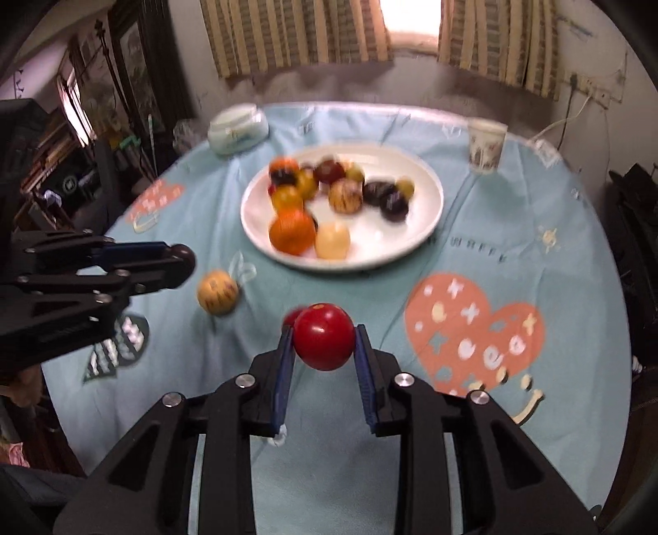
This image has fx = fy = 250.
Prompt: Depth comparison between the dark wrinkled fruit located at <375, 190> and the red fruit located at <323, 335>: which is farther?
1) the dark wrinkled fruit 2) the red fruit
Response: 1)

Prompt: Width across the red fruit located at <323, 335>, please.
1) 2.8 cm 2) 1.3 cm
Response: 1)

Prompt: How much distance lies between the dark wrinkled fruit located at <375, 190> and the red fruit located at <323, 335>, point to point?
1) 88.7 cm 2) 45.3 cm 3) 173.8 cm 4) 23.1 cm
Response: 4)

